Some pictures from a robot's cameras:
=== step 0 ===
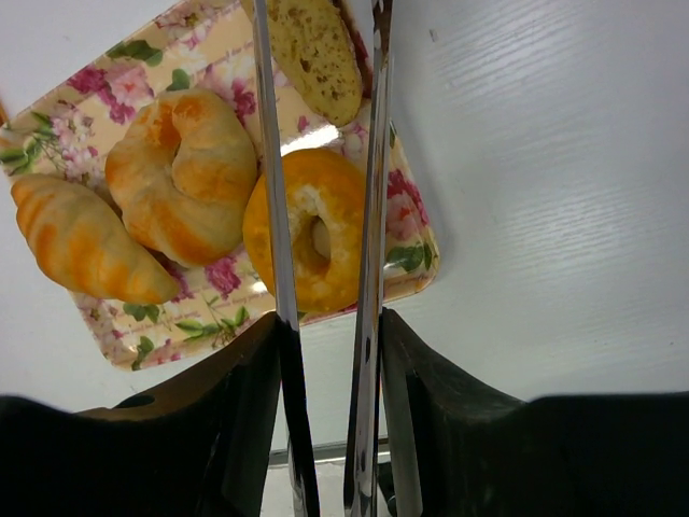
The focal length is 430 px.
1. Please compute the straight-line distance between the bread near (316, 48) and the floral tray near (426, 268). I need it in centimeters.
13.7 cm
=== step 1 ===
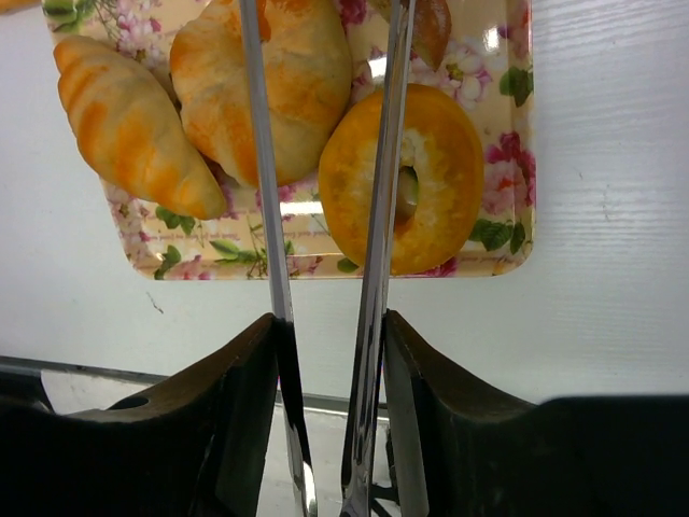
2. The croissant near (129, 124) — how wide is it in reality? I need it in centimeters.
5.8 cm
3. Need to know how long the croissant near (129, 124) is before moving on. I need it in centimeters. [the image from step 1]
12.6 cm
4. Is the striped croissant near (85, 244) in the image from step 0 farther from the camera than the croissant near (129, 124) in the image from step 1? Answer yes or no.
yes
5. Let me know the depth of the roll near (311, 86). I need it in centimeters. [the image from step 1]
20.4 cm
